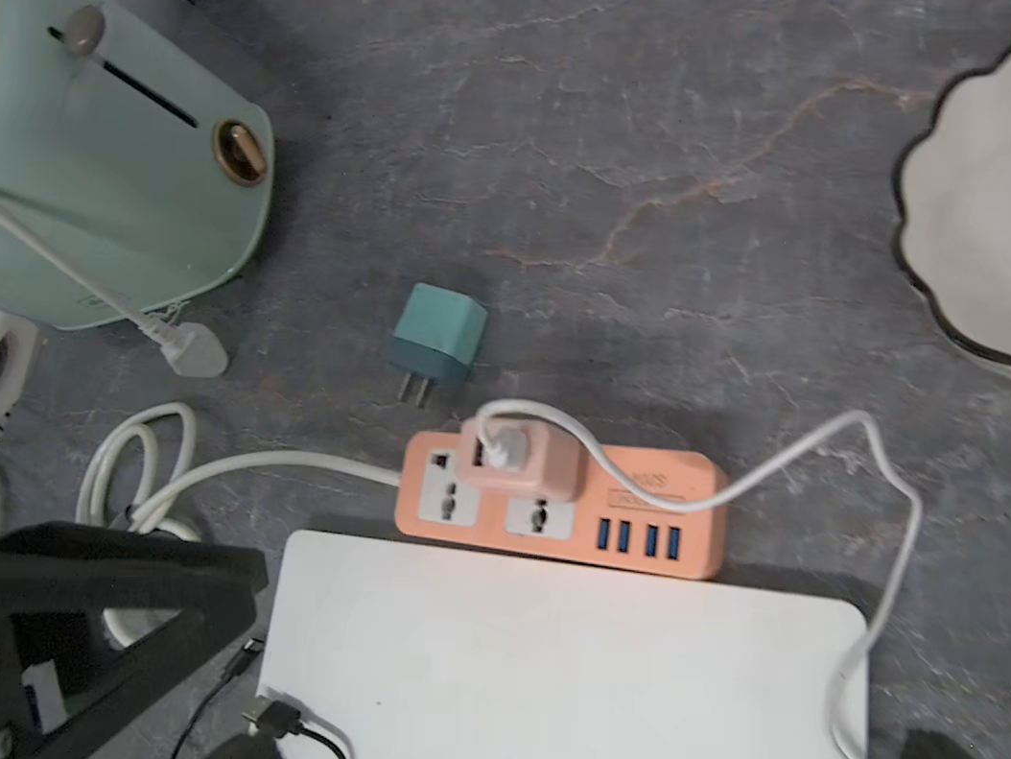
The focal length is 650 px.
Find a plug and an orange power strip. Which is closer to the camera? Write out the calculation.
Plug: pixel (439, 329), depth: about 34.5 cm
Orange power strip: pixel (605, 529), depth: about 28.0 cm
Depths: 28.0 < 34.5
Closer: orange power strip
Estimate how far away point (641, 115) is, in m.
0.362
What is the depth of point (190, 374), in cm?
42.1
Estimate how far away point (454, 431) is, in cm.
35.8
